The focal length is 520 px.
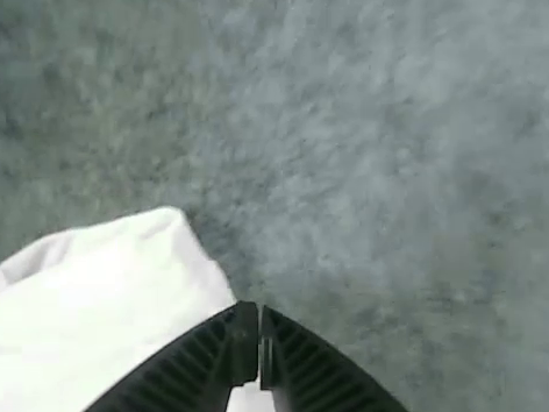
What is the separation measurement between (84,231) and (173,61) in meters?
0.06

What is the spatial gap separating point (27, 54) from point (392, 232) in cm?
11.9

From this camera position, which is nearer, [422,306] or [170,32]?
[170,32]

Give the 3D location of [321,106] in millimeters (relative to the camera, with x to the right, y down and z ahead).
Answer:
(15, -30, 162)

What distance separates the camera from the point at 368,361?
174mm

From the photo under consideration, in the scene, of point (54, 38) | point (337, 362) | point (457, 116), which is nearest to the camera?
point (337, 362)

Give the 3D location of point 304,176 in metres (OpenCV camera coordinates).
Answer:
(0.009, -0.009, 0.164)

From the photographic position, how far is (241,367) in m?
0.12

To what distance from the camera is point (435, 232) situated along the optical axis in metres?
0.17

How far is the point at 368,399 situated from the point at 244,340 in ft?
0.11

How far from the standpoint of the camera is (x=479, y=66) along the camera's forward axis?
0.17m

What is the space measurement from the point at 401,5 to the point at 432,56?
1.8 centimetres

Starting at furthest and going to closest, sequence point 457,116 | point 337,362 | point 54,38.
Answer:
point 457,116 → point 54,38 → point 337,362

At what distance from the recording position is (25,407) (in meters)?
0.15

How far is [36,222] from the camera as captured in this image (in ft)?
0.50

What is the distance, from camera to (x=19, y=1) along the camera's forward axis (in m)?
0.14

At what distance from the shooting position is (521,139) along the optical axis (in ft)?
0.57

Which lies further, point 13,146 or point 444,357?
point 444,357

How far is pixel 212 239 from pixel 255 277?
0.02 metres

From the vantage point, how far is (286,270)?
16.7 cm

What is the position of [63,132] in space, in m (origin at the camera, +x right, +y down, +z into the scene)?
(-0.059, -0.020, 0.151)

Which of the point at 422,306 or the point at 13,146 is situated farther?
the point at 422,306

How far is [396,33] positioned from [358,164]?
0.136 feet
